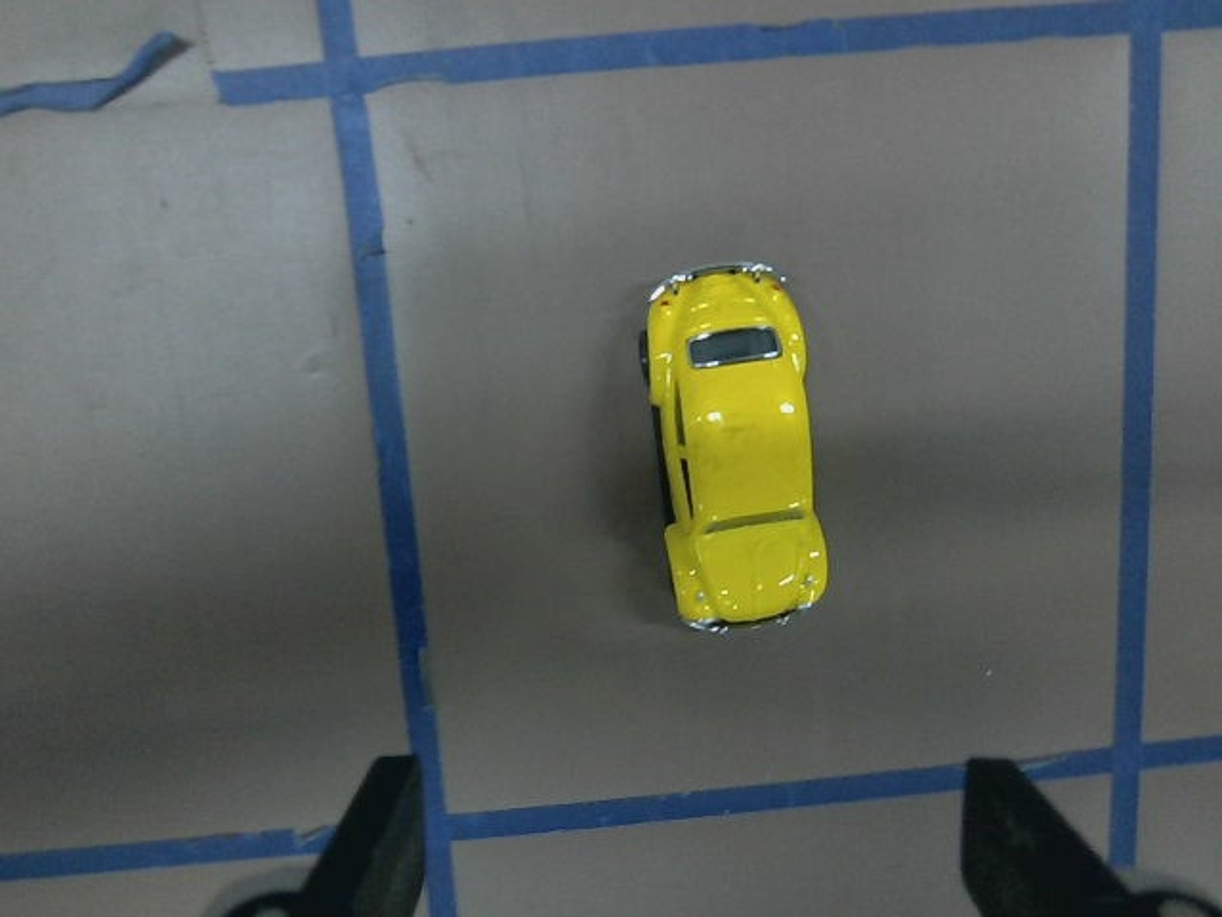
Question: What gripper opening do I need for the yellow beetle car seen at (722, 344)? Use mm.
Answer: Around 44 mm

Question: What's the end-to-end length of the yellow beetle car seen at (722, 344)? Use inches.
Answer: Around 4.3 in

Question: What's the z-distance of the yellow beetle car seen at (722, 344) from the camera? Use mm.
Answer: Around 247 mm

